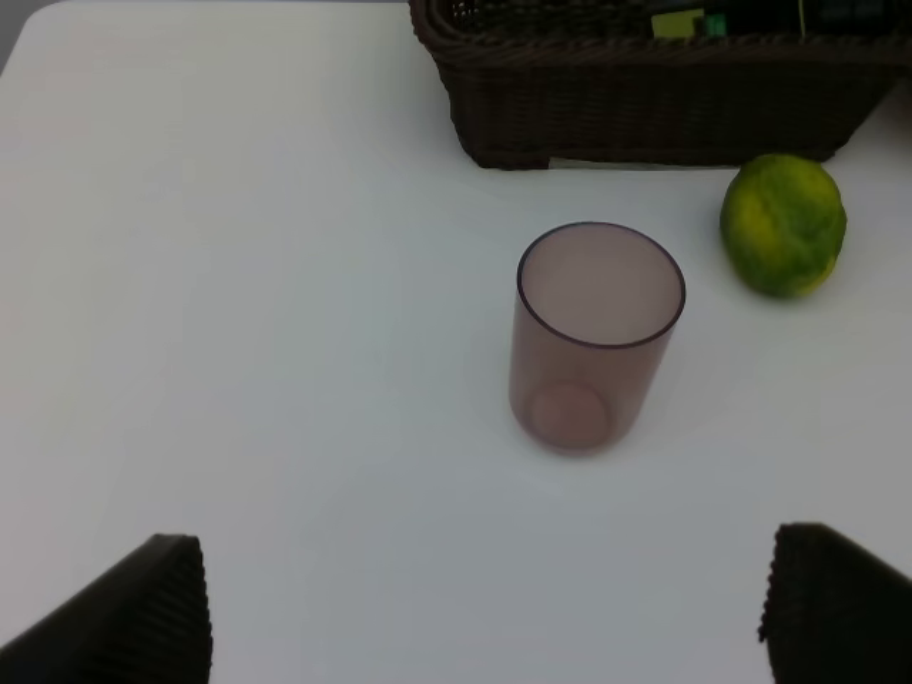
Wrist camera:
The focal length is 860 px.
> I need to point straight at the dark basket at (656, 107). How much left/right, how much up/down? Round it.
11 cm right and 1 cm up in the tool frame.
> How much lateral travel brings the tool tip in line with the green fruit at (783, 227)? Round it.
16 cm right or so.
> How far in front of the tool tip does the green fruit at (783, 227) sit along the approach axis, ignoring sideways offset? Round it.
Something like 32 cm.
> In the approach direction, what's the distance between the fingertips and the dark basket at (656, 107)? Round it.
The dark basket at (656, 107) is 39 cm ahead.
